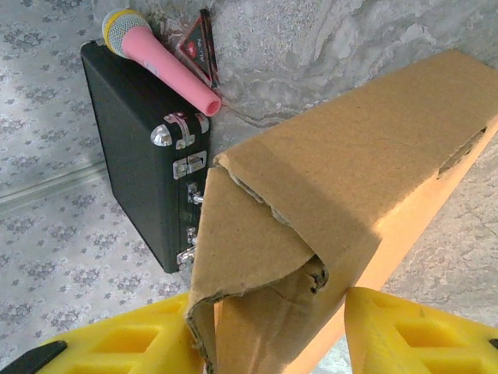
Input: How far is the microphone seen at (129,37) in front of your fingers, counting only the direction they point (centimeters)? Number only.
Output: 31.4
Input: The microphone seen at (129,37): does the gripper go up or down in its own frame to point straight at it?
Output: up
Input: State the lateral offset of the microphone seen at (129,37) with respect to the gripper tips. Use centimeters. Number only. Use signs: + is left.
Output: 15.3
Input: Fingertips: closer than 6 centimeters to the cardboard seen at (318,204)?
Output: Yes
